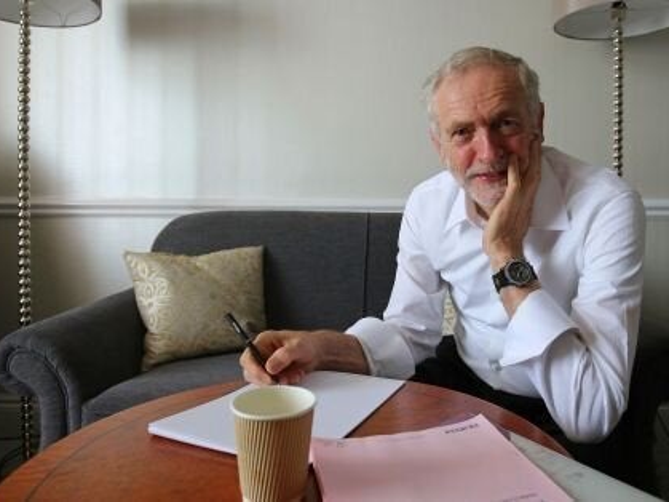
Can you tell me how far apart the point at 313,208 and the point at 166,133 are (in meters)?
0.60

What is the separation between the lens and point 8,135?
2.22 metres

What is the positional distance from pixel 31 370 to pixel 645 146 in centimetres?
205

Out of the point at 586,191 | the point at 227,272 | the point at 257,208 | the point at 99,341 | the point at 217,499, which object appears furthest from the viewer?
the point at 257,208

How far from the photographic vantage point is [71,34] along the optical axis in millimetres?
2175

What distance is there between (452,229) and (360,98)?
106 centimetres

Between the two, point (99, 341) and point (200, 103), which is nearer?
point (99, 341)

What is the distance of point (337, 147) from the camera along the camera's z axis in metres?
2.16

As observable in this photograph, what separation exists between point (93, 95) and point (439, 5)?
4.23 feet

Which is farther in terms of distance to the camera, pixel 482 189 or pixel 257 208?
pixel 257 208

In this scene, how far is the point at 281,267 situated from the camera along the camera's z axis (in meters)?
1.90

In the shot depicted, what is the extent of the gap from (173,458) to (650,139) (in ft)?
6.74

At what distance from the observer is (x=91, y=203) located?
2191 mm

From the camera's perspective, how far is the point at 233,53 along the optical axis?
215 cm

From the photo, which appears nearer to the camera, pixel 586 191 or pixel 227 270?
pixel 586 191

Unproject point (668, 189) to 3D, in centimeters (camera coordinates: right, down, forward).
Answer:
(121, -22, 212)

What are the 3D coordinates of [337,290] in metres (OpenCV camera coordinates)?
(0.01, 0.12, 1.86)

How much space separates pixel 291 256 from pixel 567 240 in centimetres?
100

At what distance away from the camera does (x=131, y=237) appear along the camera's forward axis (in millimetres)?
2218

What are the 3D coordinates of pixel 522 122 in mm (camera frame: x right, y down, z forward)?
(340, -232, 1064)

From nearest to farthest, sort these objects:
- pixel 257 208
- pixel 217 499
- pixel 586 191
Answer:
pixel 217 499
pixel 586 191
pixel 257 208

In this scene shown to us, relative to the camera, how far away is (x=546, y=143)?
213 centimetres

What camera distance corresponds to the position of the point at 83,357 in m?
1.38
